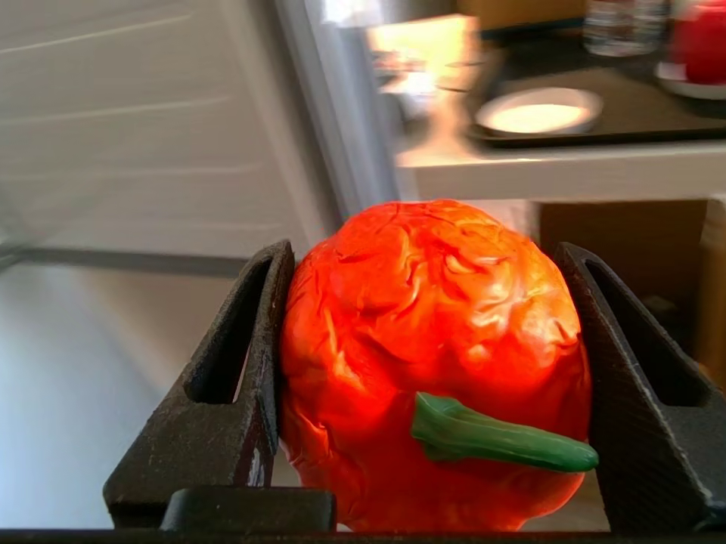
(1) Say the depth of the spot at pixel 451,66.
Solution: About 0.686 meters from the camera.
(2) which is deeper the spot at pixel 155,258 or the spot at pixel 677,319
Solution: Looks like the spot at pixel 677,319.
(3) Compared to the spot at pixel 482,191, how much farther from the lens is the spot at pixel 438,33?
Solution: Estimated 0.342 meters.
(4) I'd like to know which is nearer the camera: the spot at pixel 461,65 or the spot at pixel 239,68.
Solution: The spot at pixel 239,68 is nearer the lens.
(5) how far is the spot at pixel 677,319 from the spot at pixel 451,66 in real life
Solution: Straight line: 0.913 meters.
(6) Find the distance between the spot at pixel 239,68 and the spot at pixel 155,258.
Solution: Around 0.242 meters, point to point.
